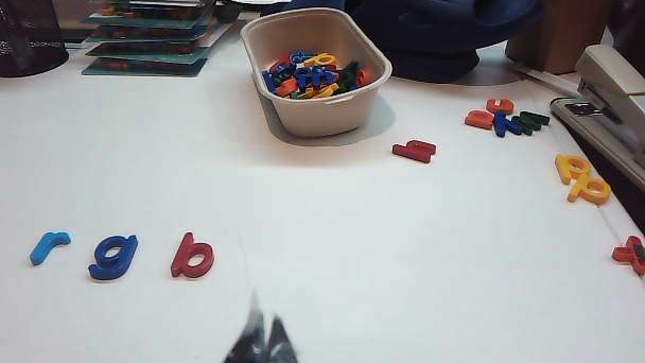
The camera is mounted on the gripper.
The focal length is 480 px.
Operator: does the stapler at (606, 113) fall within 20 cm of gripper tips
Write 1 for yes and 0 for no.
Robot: 0
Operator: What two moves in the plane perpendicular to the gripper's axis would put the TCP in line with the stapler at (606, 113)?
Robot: right: 25.4 cm, down: 11.4 cm
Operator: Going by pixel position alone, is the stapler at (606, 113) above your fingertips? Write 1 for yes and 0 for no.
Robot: 1
